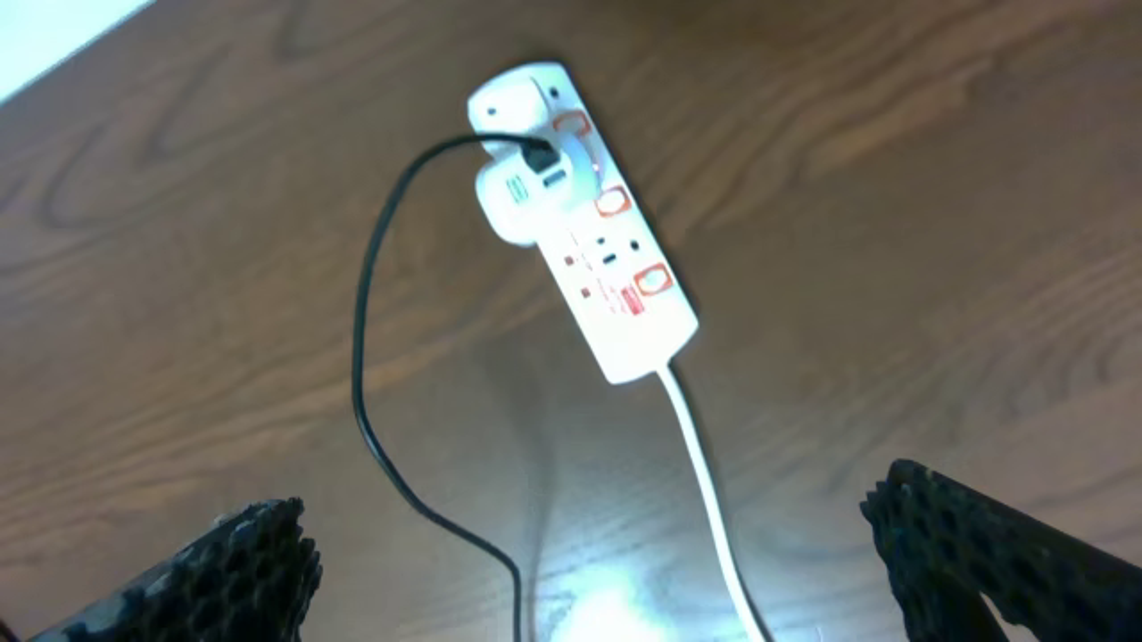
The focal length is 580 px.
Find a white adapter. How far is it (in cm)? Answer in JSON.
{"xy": [561, 205], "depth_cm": 32.5}
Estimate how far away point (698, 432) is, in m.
0.365
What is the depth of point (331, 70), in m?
0.412
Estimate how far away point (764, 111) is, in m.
0.360
